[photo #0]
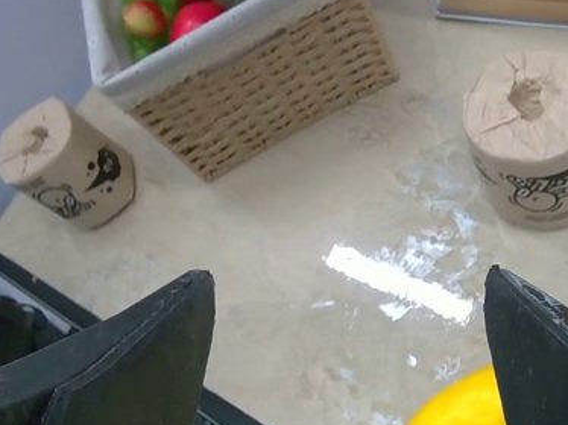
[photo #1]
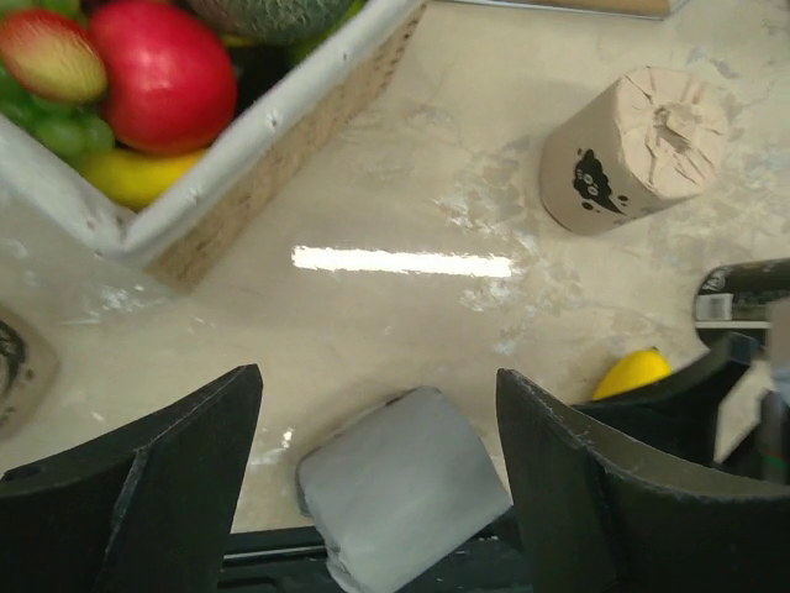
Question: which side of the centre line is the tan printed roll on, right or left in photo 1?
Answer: right

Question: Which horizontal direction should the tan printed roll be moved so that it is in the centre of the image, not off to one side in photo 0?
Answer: right

